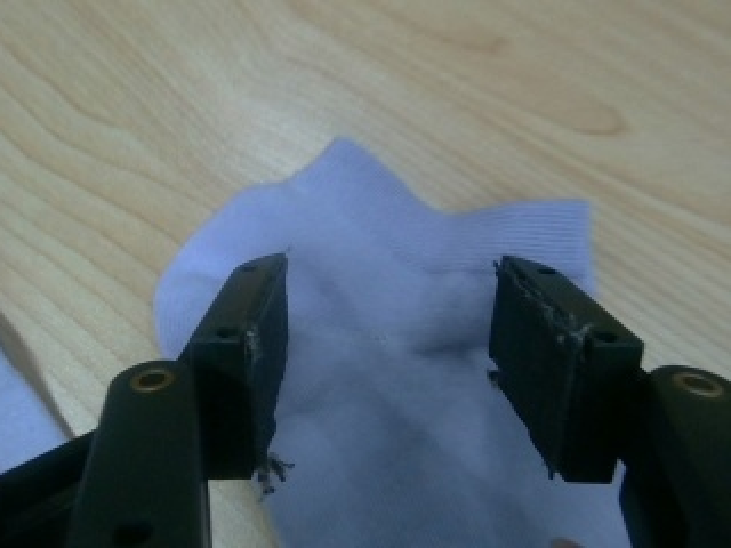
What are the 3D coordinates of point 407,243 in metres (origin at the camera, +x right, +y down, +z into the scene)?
(0.010, -0.008, 0.122)

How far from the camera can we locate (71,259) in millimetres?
121

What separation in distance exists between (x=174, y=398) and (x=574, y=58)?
14.8 centimetres

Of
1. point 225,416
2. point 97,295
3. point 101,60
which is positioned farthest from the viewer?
point 101,60

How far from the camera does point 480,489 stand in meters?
0.090

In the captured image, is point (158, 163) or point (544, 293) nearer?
point (544, 293)

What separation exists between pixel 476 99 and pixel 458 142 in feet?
0.052

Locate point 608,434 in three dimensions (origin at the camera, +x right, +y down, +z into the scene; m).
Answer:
(0.035, 0.023, 0.074)

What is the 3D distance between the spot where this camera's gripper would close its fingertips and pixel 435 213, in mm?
30

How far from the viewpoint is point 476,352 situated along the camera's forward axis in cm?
9.8

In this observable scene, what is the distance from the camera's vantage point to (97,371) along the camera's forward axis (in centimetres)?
11.3

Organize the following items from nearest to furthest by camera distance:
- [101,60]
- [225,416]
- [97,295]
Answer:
[225,416], [97,295], [101,60]

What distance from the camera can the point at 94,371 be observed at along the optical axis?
0.113m

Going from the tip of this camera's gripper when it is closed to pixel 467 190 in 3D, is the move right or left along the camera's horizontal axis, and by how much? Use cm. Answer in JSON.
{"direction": "right", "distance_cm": 2.4}

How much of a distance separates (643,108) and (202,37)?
130 mm

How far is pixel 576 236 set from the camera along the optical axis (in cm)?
9.3

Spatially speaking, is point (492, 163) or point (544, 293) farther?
point (492, 163)

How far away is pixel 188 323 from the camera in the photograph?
0.104 metres

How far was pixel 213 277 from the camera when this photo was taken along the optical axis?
10.9 cm

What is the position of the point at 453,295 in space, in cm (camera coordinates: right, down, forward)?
(1.7, 0.4, 9.7)

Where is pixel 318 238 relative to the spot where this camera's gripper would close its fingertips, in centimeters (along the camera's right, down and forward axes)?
(-1.4, -1.5, 0.1)

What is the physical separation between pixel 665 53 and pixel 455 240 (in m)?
0.104

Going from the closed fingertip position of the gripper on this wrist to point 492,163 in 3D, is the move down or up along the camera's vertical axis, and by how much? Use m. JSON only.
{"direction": "up", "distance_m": 0.037}

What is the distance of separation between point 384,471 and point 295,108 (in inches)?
3.88

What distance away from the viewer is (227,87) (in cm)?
14.0

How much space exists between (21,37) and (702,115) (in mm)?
200

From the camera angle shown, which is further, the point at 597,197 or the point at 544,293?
the point at 597,197
